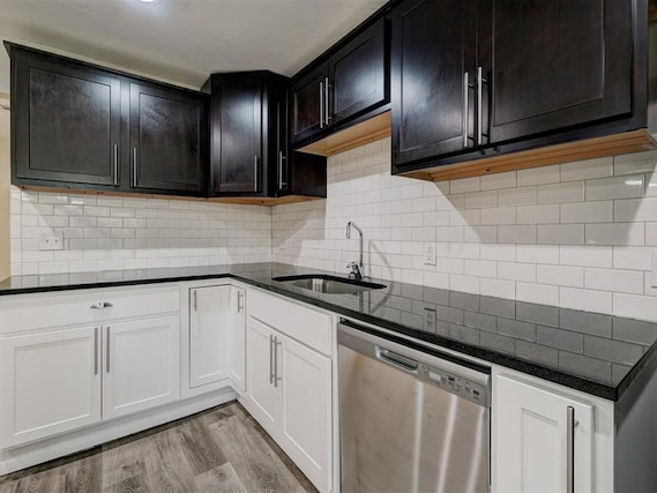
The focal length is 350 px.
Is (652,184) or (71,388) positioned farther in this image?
(71,388)

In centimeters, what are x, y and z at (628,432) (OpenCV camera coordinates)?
(68, 42, 78)

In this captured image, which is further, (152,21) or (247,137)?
(247,137)

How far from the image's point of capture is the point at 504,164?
1.37m

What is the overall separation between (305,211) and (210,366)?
4.32 feet

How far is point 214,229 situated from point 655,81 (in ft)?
9.05

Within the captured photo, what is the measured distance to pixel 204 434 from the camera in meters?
2.11

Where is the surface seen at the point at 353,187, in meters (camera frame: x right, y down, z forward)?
(0.17, -0.39, 2.30)

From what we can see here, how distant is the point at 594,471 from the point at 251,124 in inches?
97.1

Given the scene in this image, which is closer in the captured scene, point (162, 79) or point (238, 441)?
point (238, 441)

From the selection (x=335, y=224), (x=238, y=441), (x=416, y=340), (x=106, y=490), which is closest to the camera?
(x=416, y=340)

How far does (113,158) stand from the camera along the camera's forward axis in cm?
226

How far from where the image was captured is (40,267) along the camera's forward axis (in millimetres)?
2288

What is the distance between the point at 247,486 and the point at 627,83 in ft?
6.90

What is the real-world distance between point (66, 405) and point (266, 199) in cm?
168

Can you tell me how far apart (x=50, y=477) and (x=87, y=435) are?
0.24 m

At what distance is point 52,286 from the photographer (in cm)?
186

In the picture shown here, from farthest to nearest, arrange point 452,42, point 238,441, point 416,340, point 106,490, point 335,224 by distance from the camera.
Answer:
point 335,224
point 238,441
point 106,490
point 452,42
point 416,340

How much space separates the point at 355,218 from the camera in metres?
2.28

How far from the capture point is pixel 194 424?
2.24 m

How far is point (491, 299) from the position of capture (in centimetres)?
146

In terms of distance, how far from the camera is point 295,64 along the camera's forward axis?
2.36 m

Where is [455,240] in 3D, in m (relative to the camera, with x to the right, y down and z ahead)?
(0.61, -0.03, 1.66)
